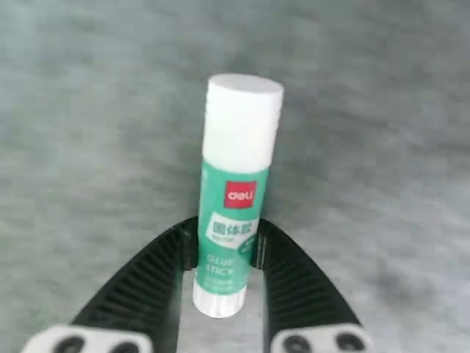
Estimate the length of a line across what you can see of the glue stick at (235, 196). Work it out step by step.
Real span ~ 2.0 cm
Endpoints: (200, 191), (262, 200)
Span in pixels = sqrt((262 - 200)**2 + (200 - 191)**2) = 63 px
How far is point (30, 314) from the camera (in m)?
0.162
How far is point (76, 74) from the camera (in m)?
0.101
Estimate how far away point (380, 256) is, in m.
0.124
